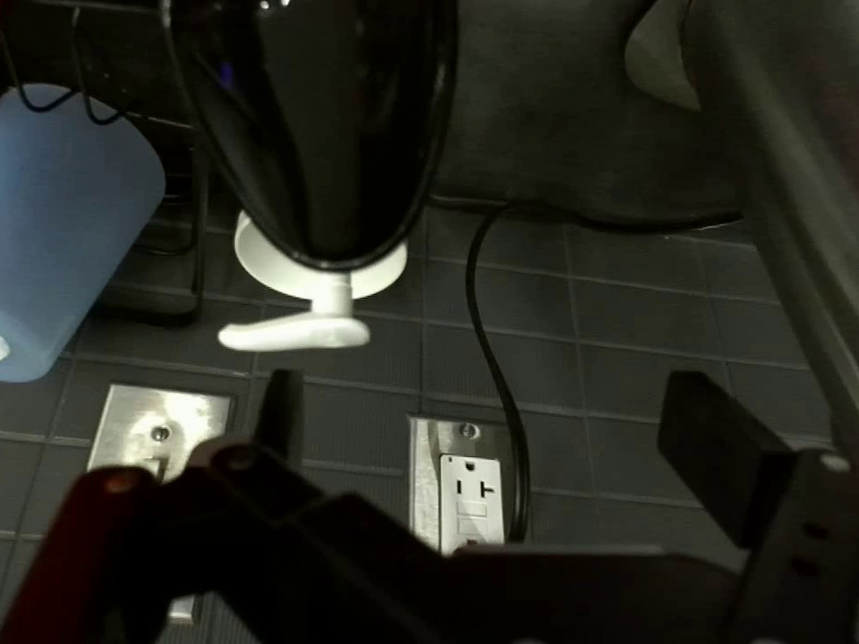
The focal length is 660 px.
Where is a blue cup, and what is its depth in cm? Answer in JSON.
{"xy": [18, 247], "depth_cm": 27.4}
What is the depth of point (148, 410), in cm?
34.4
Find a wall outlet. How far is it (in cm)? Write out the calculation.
Position in the image: (472, 475)
Edges: (439, 504), (502, 504)
Size in the image = 502 − 439 = 63 px
Real size ≈ 3.4 cm
Distance from the camera = focal length × real size ÷ size in the image = 660 × 3.4 ÷ 63 = 35.6 cm
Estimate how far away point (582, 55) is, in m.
0.346
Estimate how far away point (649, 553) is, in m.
0.095
